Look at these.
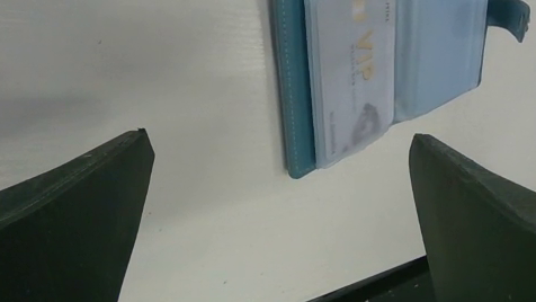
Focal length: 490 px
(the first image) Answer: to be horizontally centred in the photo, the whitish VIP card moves left.
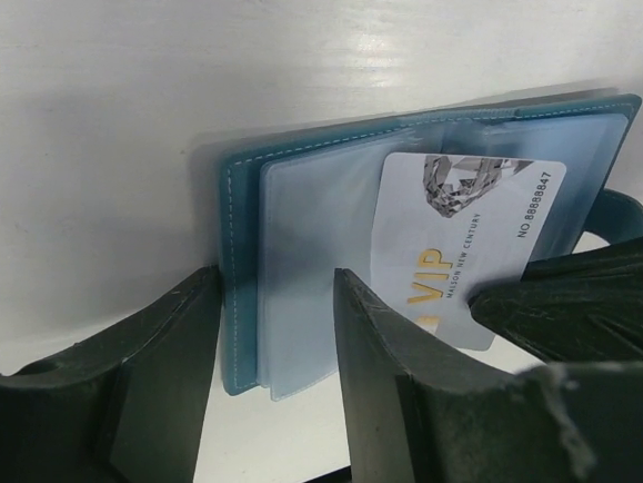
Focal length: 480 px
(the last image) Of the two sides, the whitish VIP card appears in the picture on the right.
